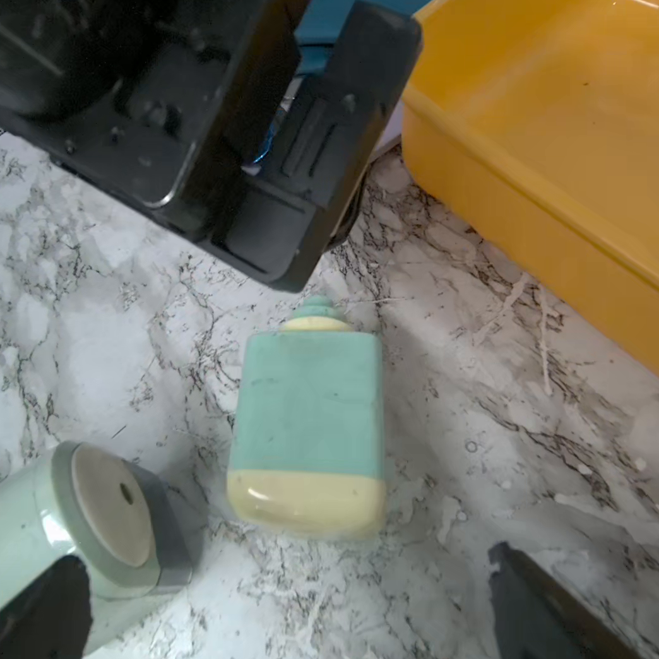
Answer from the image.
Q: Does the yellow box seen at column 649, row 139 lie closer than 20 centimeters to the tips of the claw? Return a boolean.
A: False
